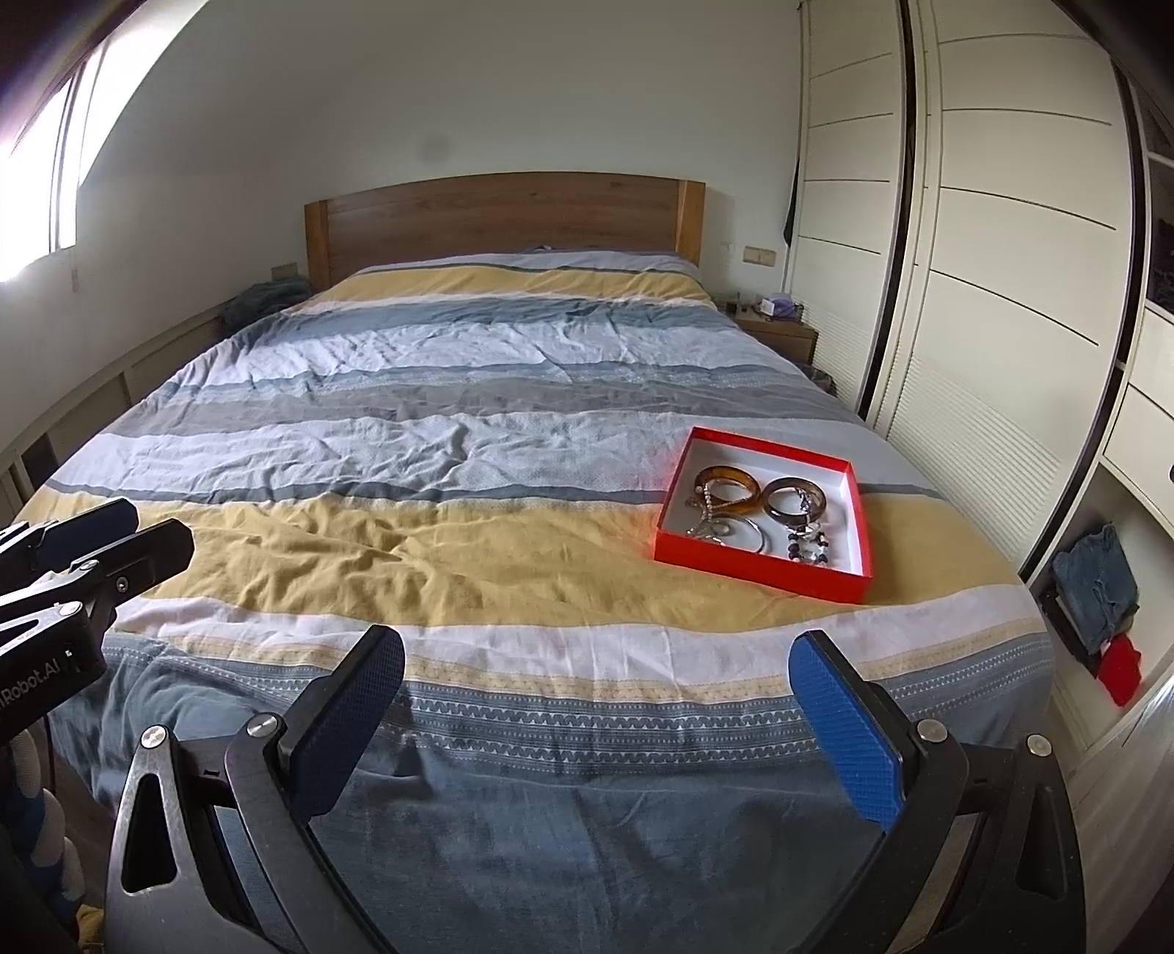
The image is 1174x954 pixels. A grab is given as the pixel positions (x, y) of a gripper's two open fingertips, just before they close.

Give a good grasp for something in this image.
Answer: [[832, 518], [871, 528]]

